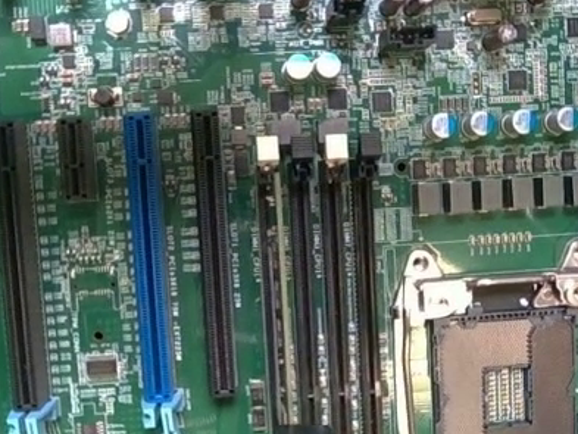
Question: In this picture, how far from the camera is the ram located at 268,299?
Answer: approx. 190 mm

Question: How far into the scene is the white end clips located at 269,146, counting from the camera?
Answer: approx. 169 mm

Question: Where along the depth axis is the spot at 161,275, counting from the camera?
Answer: approx. 180 mm

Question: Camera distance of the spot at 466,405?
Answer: approx. 197 mm

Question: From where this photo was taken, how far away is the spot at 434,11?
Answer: approx. 192 mm

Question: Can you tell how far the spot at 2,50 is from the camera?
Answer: approx. 180 mm

